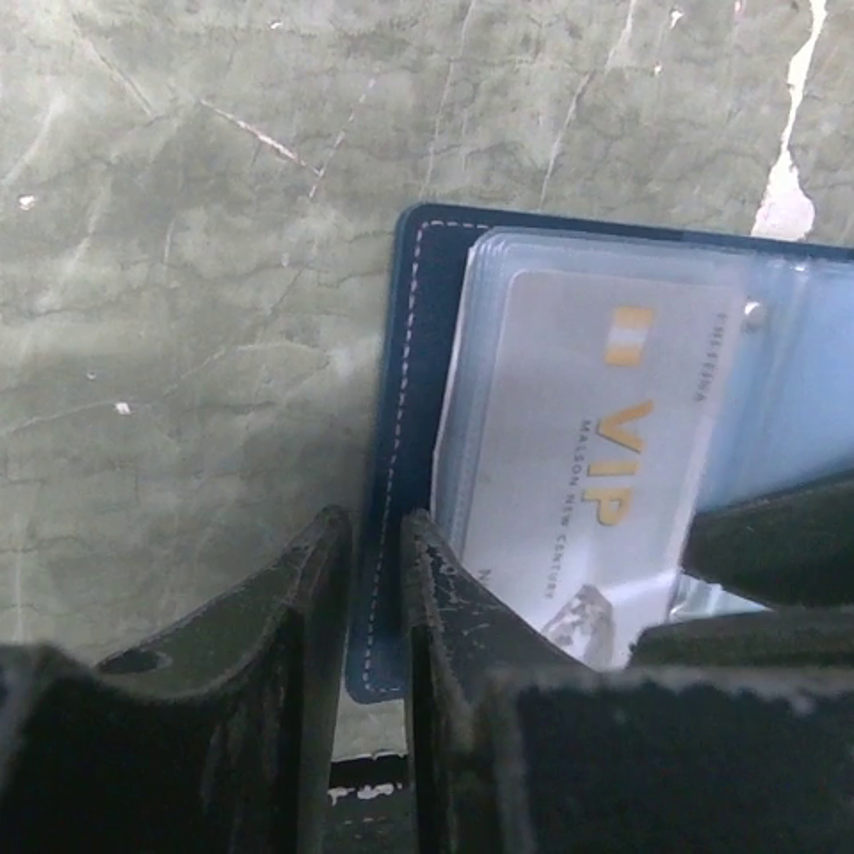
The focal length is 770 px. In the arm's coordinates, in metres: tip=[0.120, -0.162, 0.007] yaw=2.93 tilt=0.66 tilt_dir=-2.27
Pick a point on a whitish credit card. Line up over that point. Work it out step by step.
Whitish credit card: pixel (612, 356)
Spot straight below the gripper: (367, 516)
Offset right in the image ~ 0.044 m
Offset up in the image ~ 0.032 m
Image right, in the arm's axes = (cos(yaw), sin(yaw)) = (cos(2.93), sin(2.93)) = (-0.978, 0.210)
Image up, in the arm's axes = (-sin(yaw), cos(yaw)) = (-0.210, -0.978)
Move = offset right * image right + offset up * image up = 0.044 * (-0.978, 0.210) + 0.032 * (-0.210, -0.978) = (-0.050, -0.022) m
Goal = tip + move = (0.120, -0.162) + (-0.050, -0.022) = (0.070, -0.184) m
Distance to move = sqrt((-0.050)**2 + (-0.022)**2) = 0.055 m
Lined up before moving (within 0.02 m)? 0.055 >= 0.02, so no
